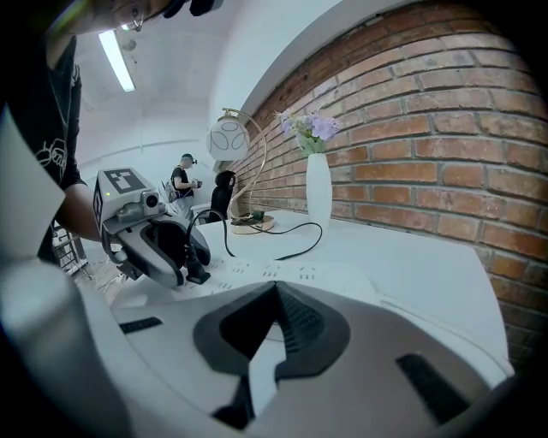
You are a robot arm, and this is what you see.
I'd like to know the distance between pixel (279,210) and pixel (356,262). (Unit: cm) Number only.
57.1
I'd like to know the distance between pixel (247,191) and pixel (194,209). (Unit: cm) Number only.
119.0
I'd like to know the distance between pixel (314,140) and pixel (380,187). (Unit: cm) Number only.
22.3
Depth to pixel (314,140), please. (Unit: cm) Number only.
30.1
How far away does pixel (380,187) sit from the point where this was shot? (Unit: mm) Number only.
296
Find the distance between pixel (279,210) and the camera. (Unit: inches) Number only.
29.2
